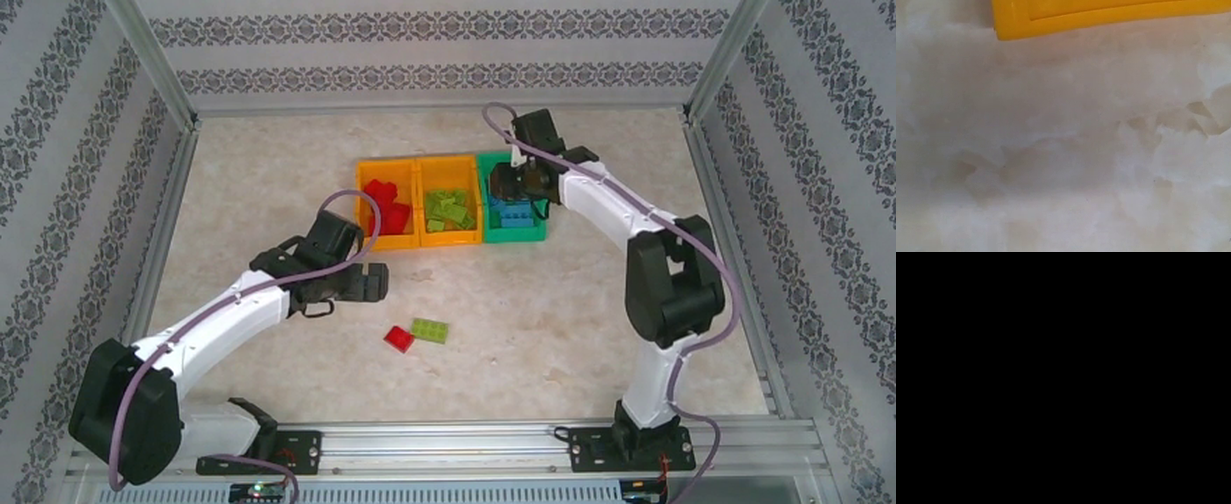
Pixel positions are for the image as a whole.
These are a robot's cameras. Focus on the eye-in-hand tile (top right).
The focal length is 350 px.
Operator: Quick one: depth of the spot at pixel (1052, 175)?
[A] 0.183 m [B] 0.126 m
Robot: A
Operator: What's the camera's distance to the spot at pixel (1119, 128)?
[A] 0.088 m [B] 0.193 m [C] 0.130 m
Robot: B
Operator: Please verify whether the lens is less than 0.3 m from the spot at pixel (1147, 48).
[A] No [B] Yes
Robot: B
